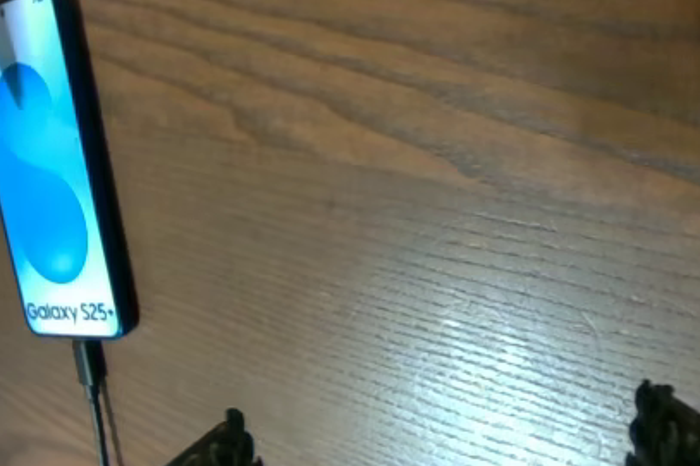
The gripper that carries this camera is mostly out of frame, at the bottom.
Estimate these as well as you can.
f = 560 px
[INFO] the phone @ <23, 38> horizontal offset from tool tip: left: 18 cm
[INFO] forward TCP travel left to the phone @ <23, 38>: 19 cm
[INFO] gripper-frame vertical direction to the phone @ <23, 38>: up
